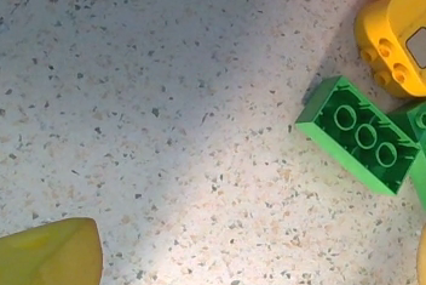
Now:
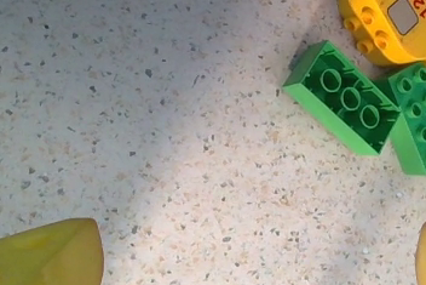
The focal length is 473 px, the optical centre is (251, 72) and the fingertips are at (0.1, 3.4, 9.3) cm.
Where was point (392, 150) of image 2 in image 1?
[411, 186]
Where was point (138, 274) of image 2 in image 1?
out of view
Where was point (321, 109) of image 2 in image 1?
[334, 148]
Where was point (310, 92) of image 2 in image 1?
[323, 131]
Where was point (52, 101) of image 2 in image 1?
[56, 144]
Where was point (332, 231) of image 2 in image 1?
[346, 272]
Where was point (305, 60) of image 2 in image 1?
[319, 94]
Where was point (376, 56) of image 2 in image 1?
[395, 88]
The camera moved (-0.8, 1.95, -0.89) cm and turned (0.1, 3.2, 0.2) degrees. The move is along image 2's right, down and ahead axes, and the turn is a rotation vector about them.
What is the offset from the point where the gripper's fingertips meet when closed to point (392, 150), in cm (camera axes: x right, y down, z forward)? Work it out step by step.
Match in image 1: (411, 186)
Lens distortion: small
Corrected for the turn = (411, 186) rotated by (-0.1, -3.2, -0.2) degrees = (383, 184)
Shift in y = 184 − 150 = 34 px
Pixels from centre = 184 − 72 = 112 px
Depth = (focal length × move down − pixels from centre × move ahead) ÷ shift = (473 × 1.95 − 112 × (-0.89)) ÷ 34 = (922.35 − (-99.68)) ÷ 34 = 1022.03 ÷ 34 = 30.1 cm
Right of the camera = (x − centre x) × depth ÷ focal length = (392 − 251) × 30.1 ÷ 473 = 9.0 cm
Down from the camera = (y − centre y) × depth ÷ focal length = (150 − 72) × 30.1 ÷ 473 = 5.0 cm
From the fingertips = (right, down, depth) − fingertips = (9.0, 5.0, 30.1) − (0.1, 3.4, 9.3) = (8.9, 1.6, 20.8) cm
Is that point where the fingertips would close? no
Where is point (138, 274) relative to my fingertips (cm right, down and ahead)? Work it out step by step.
Match in image 1: out of view, so can't triangulate
Depth ≈ 21.8 cm
Right of the camera = (x − centre x) × depth ÷ focal length = (138 − 251) × 21.8 ÷ 473 = -5.2 cm
Down from the camera = (y − centre y) × depth ÷ focal length = (274 − 72) × 21.8 ÷ 473 = 9.3 cm
From the fingertips = (right, down, depth) − fingertips = (-5.2, 9.3, 21.8) − (0.1, 3.4, 9.3) = (-5.3, 5.9, 12.5) cm
Is that point where the fingertips would close? no
